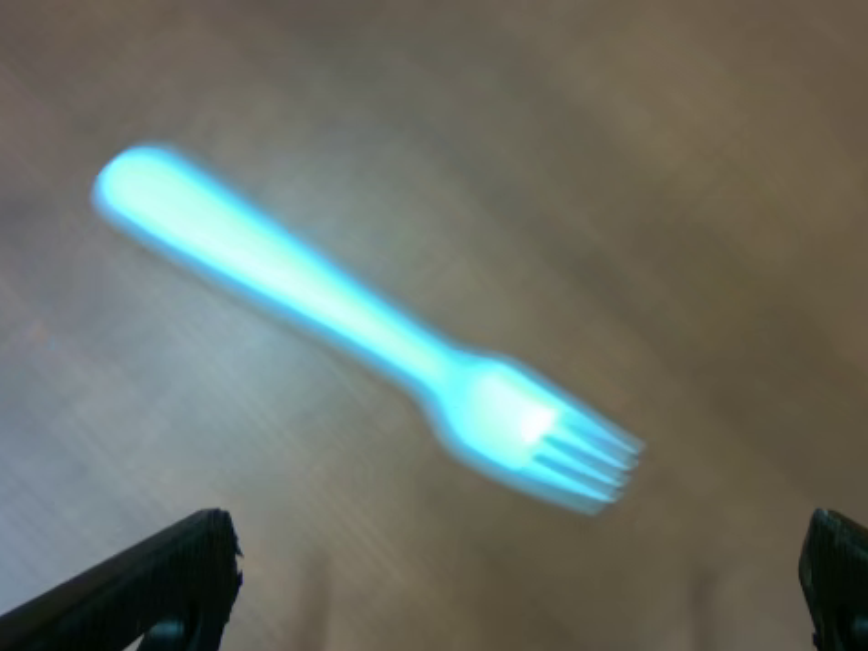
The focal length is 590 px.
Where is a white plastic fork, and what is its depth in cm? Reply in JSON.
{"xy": [515, 427], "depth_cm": 17.1}
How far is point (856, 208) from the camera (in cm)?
22.2
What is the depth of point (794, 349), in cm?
19.9
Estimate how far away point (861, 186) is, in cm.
22.6
